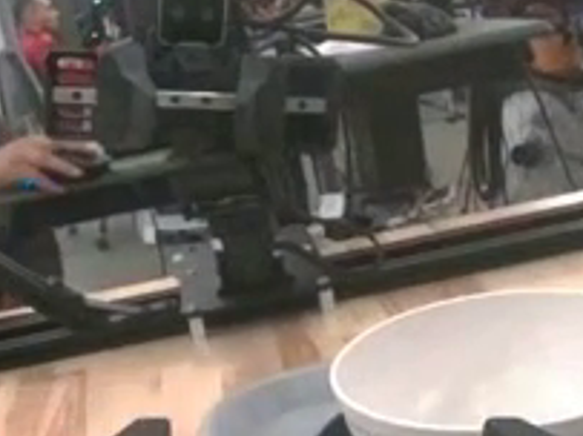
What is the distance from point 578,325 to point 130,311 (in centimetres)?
41.1

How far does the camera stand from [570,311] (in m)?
0.466

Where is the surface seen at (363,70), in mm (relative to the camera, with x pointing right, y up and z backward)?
(98, 205, -1340)

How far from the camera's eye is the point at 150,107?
577mm

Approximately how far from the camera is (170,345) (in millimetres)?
731

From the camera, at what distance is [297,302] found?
0.766 metres

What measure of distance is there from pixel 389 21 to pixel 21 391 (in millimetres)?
1044

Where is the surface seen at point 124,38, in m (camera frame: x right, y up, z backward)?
(-0.108, 0.114, -0.603)

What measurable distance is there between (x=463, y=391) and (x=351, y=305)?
0.963 feet

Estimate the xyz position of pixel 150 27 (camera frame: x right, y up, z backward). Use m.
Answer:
(-0.092, 0.123, -0.611)

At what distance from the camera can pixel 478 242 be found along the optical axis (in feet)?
2.768

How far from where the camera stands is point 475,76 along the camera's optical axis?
1.394m

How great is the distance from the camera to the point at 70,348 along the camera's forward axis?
759 mm

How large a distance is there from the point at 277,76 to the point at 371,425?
0.284 meters

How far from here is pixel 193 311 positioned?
2.442ft

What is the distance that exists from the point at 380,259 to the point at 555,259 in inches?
5.74

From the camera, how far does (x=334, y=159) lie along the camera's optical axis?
0.736m

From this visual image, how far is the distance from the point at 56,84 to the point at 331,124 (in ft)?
0.591
